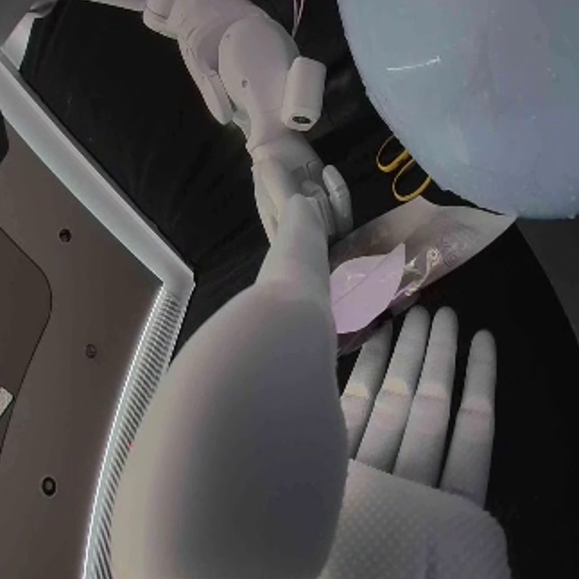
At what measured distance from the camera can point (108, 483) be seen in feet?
2.804

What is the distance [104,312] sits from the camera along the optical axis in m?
1.112

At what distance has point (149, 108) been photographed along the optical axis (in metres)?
1.037

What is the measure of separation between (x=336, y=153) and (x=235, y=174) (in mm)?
539

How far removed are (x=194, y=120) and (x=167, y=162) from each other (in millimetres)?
262

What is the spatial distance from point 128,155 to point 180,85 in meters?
0.480

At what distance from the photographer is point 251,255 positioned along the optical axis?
1.352 meters

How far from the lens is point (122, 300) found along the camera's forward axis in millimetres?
1217

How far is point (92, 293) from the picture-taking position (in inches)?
42.42

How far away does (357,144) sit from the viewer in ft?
3.765

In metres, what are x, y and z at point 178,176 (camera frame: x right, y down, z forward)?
(-0.632, -0.536, 1.280)

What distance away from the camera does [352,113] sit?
105.9 centimetres

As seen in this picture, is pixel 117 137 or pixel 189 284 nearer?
pixel 117 137

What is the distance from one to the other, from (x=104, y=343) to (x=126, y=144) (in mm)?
897

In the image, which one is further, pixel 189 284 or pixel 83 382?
pixel 189 284

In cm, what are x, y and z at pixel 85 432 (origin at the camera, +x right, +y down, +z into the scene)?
(-103.0, 51.9, 85.7)

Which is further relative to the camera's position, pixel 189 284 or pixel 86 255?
pixel 189 284

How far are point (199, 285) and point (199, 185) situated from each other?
54.8 centimetres

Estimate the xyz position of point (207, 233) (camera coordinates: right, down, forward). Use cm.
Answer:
(-53.2, -29.8, 152.3)

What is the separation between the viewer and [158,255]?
1.475 m

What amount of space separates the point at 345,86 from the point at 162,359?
1524mm
